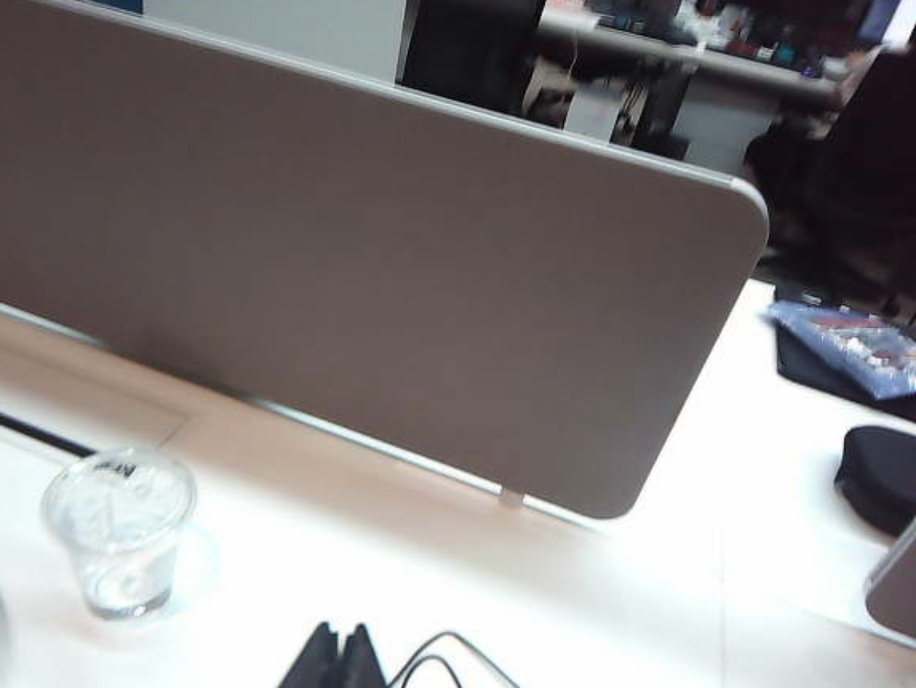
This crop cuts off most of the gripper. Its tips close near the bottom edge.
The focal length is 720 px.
Along the gripper's pointing direction, would the smallest cup lie beyond a 13cm advance? Reply YES or NO.
Answer:
YES
distance left right from fingers to the smallest cup? I need it in centimetres. Answer in a sentence.
Answer:
In the left-right direction, the smallest cup is displaced from the claw by 18.3cm to the left.
